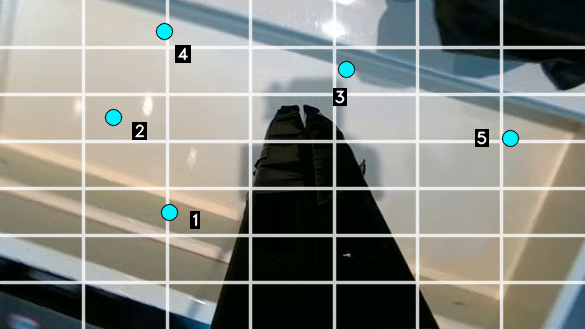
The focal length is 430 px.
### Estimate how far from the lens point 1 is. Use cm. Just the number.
38.2

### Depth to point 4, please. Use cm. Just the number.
36.8

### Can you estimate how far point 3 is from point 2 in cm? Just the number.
21.8

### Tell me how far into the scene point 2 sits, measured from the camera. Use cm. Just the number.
38.8

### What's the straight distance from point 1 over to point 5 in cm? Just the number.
30.7

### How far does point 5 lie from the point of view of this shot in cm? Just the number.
38.1

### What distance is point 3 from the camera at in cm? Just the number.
37.2

